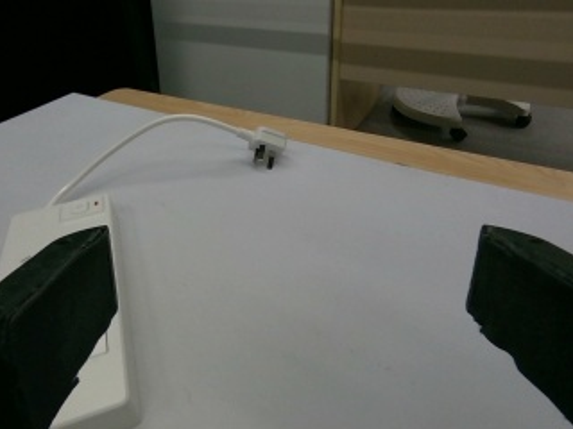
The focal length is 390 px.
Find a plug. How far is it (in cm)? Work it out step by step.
Location: (267, 143)
Opposite edges: (260, 161), (272, 130)
Span in the image = √((272 − 260)² + (161 − 130)²) = 33 px
True span ≈ 3.5 cm
Depth = focal length × true span / span in the image = 390 × 3.5 / 33 = 41.4 cm
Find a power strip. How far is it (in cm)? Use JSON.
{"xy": [101, 406], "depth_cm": 19.7}
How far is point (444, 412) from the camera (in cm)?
20.6
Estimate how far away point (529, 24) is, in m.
1.083
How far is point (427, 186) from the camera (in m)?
0.374
